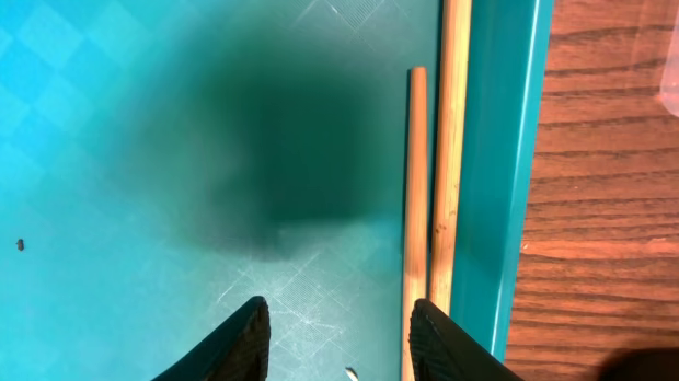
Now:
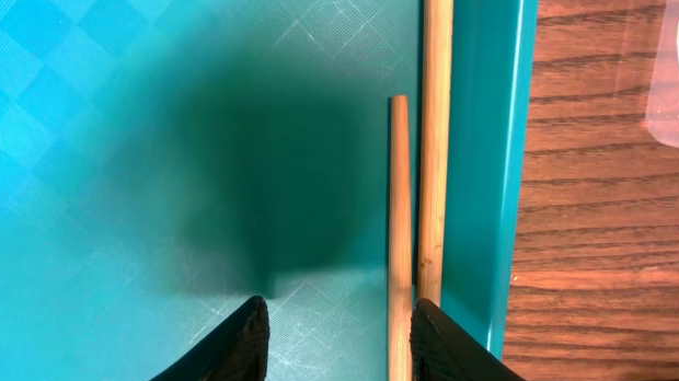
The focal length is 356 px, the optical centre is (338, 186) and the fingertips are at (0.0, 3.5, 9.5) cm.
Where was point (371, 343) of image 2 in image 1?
[387, 304]
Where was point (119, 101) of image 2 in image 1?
[153, 72]
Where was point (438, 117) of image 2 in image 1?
[456, 89]
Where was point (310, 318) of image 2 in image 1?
[329, 281]
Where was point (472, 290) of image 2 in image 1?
[485, 255]
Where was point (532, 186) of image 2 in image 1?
[545, 158]
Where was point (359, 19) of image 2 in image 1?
out of view
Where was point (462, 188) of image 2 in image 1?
[477, 158]
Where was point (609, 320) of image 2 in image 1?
[615, 289]
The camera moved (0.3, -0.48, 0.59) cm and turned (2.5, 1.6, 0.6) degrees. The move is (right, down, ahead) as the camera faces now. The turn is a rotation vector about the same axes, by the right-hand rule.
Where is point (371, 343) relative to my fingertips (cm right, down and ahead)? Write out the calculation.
Same point in image 1: (387, 304)
Lens distortion: small
With the camera's turn undone = (387, 304) rotated by (-2.5, -1.6, -0.6) degrees = (379, 321)
Shift in y = 321 − 343 = -22 px
Pixels from centre = 321 − 186 = 135 px
Depth = (focal length × move down − pixels from centre × move ahead) / shift = (356 × (-0.48) − 135 × 0.59) / (-22) = (-170.88 − 79.65) / (-22) = -250.53 / (-22) = 11.4 cm
Right of the camera = (x − centre x) × depth / focal length = (371 − 338) × 11.4 / 356 = 1.1 cm
Down from the camera = (y − centre y) × depth / focal length = (343 − 186) × 11.4 / 356 = 5.0 cm
From the fingertips = (right, down, depth) − fingertips = (1.1, 5.0, 11.4) − (0.0, 3.5, 9.5) = (1.1, 1.5, 1.9) cm
If I closed now, would that point be between the fingertips? no
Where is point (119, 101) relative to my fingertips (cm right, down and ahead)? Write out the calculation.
Same point in image 1: (153, 72)
Lens distortion: small
With the camera's turn undone = (153, 72) rotated by (-2.5, -1.6, -0.6) degrees = (142, 89)
Shift in x = 142 − 119 = 23 px
Pixels from centre = 142 − 338 = -196 px
Depth = (focal length × move right − pixels from centre × move ahead) / shift = (356 × 0.3 − (-196) × 0.59) / 23 = (106.8 − (-115.64)) / 23 = 222.44 / 23 = 9.7 cm
Right of the camera = (x − centre x) × depth / focal length = (119 − 338) × 9.7 / 356 = -6.0 cm
Down from the camera = (y − centre y) × depth / focal length = (101 − 186) × 9.7 / 356 = -2.3 cm
From the fingertips = (right, down, depth) − fingertips = (-6.0, -2.3, 9.7) − (0.0, 3.5, 9.5) = (-6.0, -5.8, 0.2) cm
If I closed now, would that point be between the fingertips? no
